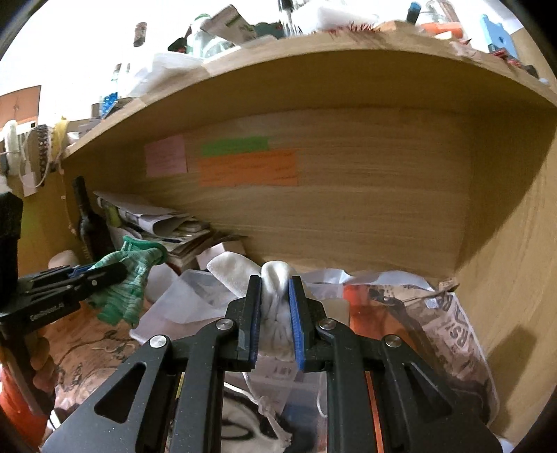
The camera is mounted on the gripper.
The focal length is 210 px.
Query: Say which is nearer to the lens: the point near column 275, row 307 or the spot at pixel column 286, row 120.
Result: the point near column 275, row 307
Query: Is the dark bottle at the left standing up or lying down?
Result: It's standing roughly upright, leaning a little.
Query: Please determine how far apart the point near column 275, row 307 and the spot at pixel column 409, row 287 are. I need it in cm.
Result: 35.2 cm
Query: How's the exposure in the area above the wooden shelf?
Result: Very bright, blown out to white.
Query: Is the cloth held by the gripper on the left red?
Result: No, the cloth at the left gripper is green.
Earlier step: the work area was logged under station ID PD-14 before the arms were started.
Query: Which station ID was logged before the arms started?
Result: The station ID logged was PD-14.
